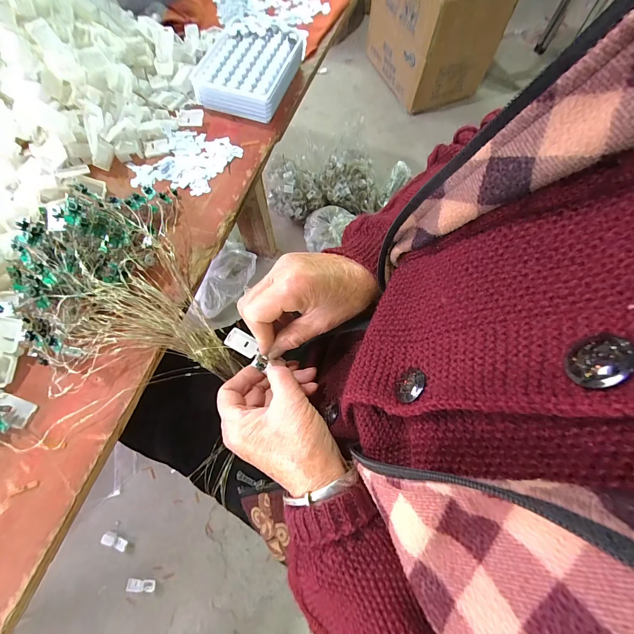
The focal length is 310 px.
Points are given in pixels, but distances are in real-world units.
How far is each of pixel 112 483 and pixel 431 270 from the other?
836mm

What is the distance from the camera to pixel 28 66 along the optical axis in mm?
312

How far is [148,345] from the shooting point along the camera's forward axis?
0.853 feet

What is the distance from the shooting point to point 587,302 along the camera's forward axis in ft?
0.409

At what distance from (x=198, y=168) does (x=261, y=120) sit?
0.333 feet

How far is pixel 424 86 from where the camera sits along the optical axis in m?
1.061

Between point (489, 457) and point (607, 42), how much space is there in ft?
0.539

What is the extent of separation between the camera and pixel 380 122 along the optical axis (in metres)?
1.161

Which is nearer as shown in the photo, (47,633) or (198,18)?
(198,18)

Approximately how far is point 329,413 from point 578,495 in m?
0.201

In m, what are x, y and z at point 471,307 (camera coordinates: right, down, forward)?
(0.081, -0.005, 0.162)

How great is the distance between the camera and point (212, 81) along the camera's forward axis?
1.148ft

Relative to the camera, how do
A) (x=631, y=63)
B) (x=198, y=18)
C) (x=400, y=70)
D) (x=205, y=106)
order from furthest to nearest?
1. (x=400, y=70)
2. (x=198, y=18)
3. (x=205, y=106)
4. (x=631, y=63)

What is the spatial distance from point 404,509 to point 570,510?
0.076m

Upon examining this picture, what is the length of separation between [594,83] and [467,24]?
1196 mm

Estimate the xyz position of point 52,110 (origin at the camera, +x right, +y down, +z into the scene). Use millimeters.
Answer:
(-255, -199, 298)

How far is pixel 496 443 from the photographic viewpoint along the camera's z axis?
141mm

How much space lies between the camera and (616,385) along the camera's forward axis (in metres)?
0.106

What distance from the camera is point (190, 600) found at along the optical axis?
63.5cm

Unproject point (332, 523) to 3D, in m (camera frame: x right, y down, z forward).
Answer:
(0.009, 0.124, 0.186)

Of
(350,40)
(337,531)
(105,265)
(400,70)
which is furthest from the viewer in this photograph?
(350,40)

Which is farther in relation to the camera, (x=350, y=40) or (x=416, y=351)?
(x=350, y=40)

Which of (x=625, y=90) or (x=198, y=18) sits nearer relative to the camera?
(x=625, y=90)
